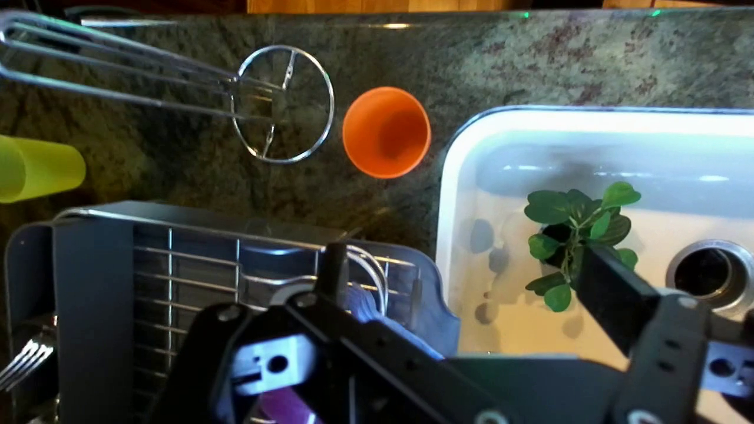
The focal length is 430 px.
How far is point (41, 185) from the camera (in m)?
0.519
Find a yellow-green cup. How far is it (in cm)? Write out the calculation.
Position in the image: (43, 168)
Endpoints: (43, 141), (43, 196)
Size in pixels = 196 - 141 = 55 px
Real size ≈ 6.7 cm
Distance from the camera = focal length · real size / size in pixels = 430 · 6.7 / 55 = 52.4 cm
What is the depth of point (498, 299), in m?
0.657
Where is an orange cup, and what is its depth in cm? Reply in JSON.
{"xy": [386, 132], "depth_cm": 42.6}
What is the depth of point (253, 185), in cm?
50.5
